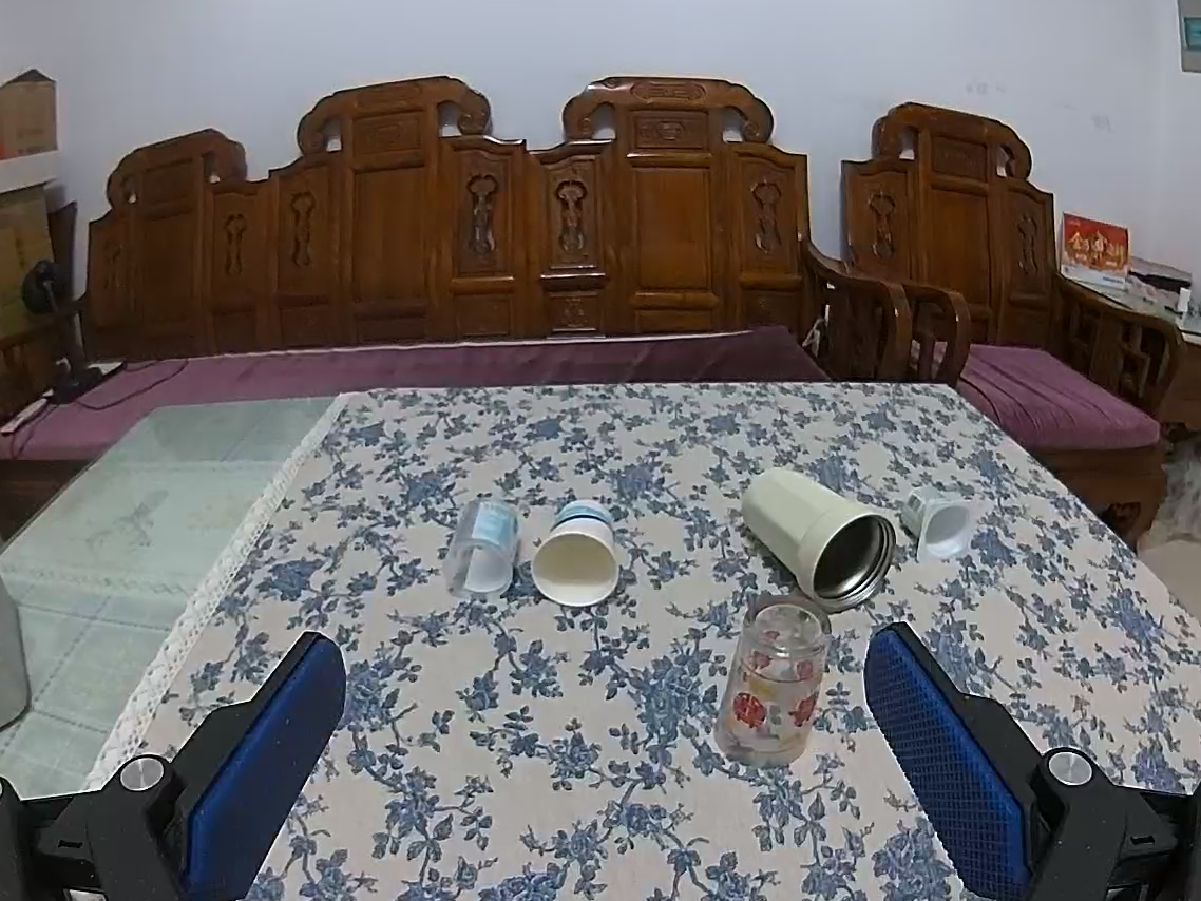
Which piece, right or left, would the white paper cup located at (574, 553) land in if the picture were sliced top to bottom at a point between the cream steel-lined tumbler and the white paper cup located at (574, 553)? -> left
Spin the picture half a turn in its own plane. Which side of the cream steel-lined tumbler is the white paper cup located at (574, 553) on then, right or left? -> right
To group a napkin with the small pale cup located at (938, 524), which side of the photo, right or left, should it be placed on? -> right
